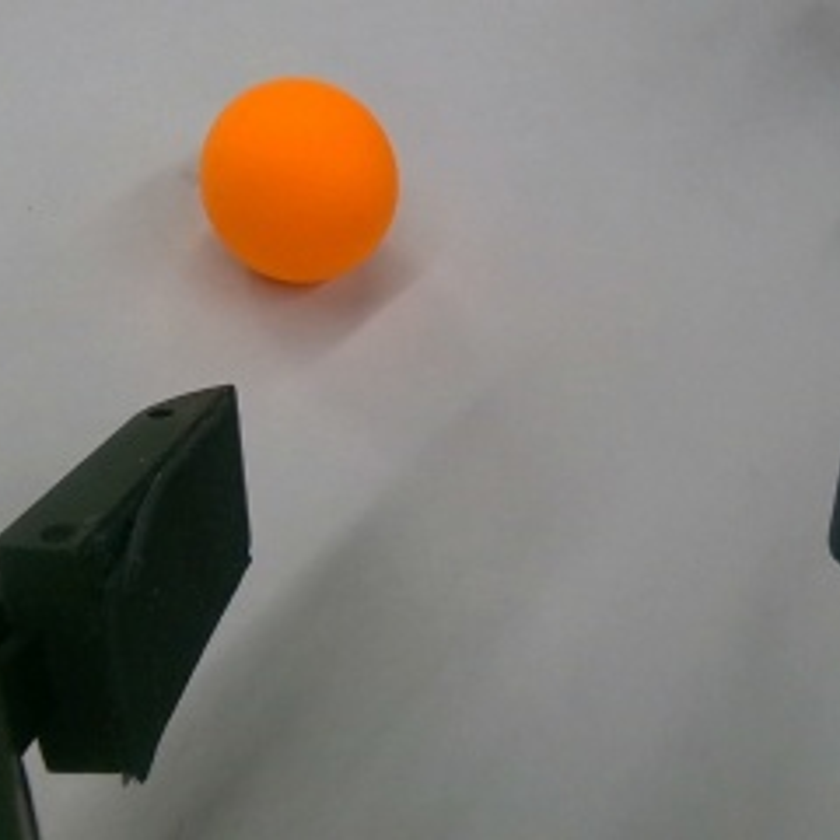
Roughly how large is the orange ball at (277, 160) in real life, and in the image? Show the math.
Actual span ≈ 3.8 cm
Endpoints: (226, 109), (370, 252)
Span in the image = √((370 - 226)² + (252 - 109)²) = 203 px
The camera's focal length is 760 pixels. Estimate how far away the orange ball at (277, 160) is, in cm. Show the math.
Distance from the camera = focal length × actual span / span in the image = 760 × 3.8 / 203 = 14.2 cm
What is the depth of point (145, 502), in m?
0.073
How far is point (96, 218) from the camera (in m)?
0.166
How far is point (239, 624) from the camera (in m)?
0.133
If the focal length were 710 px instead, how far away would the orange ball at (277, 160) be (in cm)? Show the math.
Distance from the camera = focal length × actual span / span in the image = 710 × 3.8 / 203 = 13.3 cm
